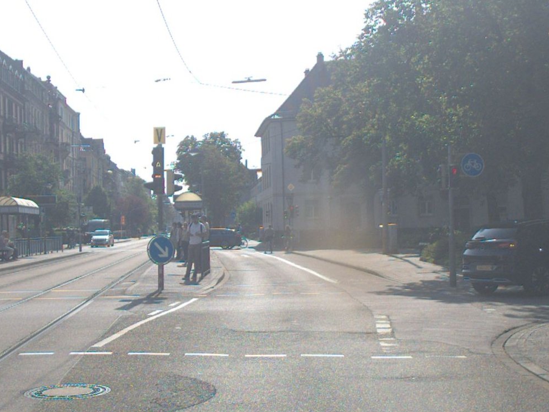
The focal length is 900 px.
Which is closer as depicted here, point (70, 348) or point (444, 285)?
point (70, 348)

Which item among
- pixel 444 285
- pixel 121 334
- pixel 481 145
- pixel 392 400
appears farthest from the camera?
pixel 481 145

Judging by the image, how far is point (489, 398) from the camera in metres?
8.04

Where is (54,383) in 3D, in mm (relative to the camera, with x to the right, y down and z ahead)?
(-2127, 1638, 8579)

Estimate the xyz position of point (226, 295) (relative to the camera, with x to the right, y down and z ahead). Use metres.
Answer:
(-1.08, 1.93, 20.26)

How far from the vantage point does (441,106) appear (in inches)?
1095

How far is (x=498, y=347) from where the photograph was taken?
1142cm

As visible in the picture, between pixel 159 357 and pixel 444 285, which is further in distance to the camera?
pixel 444 285

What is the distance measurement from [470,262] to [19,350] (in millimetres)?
11150

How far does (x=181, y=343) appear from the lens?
11650 mm

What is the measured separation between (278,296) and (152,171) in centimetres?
415

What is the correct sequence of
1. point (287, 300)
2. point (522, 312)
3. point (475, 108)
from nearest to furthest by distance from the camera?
point (522, 312) → point (287, 300) → point (475, 108)

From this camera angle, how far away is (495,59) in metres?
26.3

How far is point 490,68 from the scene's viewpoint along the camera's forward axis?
26.8 metres

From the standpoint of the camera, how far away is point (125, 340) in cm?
1186

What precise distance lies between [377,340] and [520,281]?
24.6 ft

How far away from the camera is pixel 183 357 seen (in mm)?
10160

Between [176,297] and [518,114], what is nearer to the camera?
[176,297]

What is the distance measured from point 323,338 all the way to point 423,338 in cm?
135

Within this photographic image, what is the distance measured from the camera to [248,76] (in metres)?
43.4

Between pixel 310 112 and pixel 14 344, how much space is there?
5831 centimetres

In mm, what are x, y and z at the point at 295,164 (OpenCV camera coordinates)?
(1607, -3138, 70408)

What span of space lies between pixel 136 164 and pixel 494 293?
867 cm
